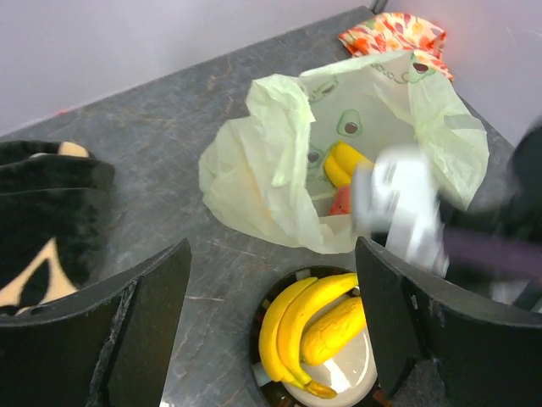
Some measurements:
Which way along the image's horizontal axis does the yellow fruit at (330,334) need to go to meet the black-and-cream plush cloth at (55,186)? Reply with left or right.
left
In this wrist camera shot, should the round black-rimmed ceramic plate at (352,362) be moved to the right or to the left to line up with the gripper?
left
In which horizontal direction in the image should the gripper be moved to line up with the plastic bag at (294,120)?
right
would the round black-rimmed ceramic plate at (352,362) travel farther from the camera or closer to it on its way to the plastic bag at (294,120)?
closer
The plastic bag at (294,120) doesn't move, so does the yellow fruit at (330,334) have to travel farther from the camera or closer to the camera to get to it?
closer
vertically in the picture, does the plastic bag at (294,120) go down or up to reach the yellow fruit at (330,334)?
down
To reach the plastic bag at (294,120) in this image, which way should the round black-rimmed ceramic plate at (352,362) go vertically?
up
